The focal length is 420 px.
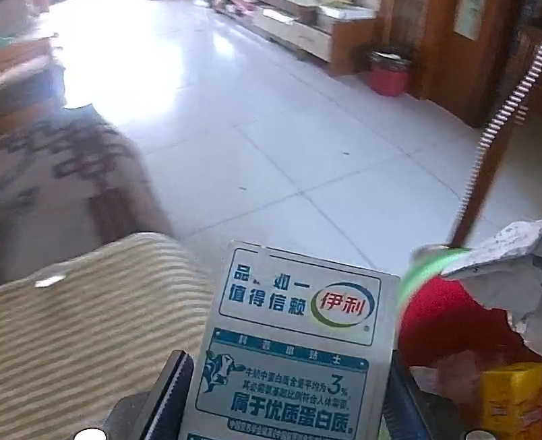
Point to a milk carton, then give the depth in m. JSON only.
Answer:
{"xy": [278, 431], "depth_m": 0.095}

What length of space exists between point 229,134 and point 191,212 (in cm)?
56.4

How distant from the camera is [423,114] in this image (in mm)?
2149

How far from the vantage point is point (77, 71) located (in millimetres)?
2678

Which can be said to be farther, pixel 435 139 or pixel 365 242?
pixel 435 139

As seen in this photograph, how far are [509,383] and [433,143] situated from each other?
1836 mm

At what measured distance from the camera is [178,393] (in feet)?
0.319

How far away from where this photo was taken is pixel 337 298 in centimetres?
11.0

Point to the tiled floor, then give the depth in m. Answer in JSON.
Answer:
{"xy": [286, 128], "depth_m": 1.995}

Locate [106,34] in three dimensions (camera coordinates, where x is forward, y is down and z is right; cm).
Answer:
(327.3, -169.3, -147.9)

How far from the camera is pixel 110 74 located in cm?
258.5

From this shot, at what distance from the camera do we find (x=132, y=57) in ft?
9.173

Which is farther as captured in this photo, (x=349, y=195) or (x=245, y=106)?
(x=245, y=106)

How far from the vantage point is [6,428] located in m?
0.260

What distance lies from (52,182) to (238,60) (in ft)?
7.843

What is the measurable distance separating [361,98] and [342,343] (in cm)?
231.8

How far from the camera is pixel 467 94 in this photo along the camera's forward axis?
203.5 centimetres

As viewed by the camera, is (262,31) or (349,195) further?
(262,31)

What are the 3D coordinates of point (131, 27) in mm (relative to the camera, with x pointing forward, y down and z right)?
(3387, -1787, -1278)
